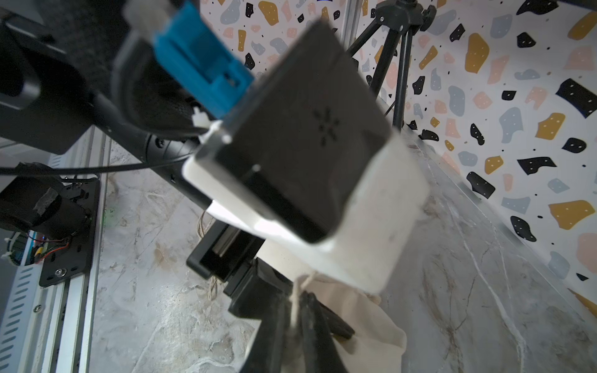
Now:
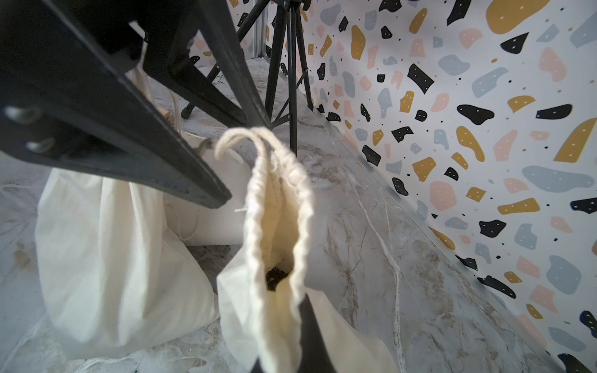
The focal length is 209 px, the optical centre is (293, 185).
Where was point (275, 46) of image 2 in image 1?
[379, 68]
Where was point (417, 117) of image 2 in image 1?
[567, 147]
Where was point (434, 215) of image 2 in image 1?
[581, 277]
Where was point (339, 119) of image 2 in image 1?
[436, 139]
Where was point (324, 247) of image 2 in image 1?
[420, 294]
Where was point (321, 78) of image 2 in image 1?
[417, 93]
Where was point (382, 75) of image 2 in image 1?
[512, 92]
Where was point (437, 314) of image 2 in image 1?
out of view
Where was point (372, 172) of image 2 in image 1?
[480, 206]
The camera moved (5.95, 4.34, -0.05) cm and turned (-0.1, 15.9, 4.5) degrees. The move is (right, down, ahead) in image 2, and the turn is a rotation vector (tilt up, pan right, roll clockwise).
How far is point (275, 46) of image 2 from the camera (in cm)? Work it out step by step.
Same point in image 1: (379, 68)
Lens distortion: small, but non-square pixels can throw off triangulation
Depth by eye ≈ 35.9 cm
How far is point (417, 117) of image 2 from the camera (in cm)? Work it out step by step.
Same point in image 1: (567, 147)
Lens distortion: small
Without the rotation = (567, 147) rotated by (0.1, -15.9, -4.5) degrees = (447, 142)
Disparity in x = 447 - 417 = 30 px
Pixels from centre = 447 - 293 = 154 px
Depth = (focal length · move right - pixels from centre · move ahead) / disparity = (209 · 5.95 - 154 · (-0.05)) / 30 = (1243.55 - (-7.7)) / 30 = 1251.25 / 30 = 41.7 cm
